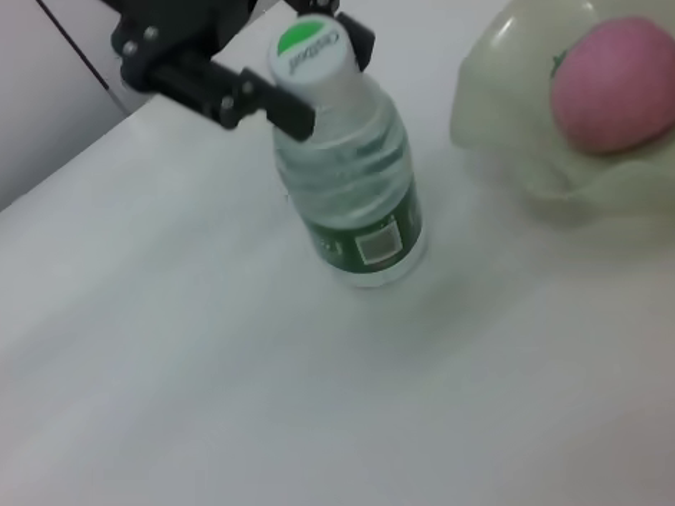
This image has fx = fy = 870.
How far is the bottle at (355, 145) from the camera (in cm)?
39.0
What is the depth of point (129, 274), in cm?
61.4
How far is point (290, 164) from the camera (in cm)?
38.7
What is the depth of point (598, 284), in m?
0.396
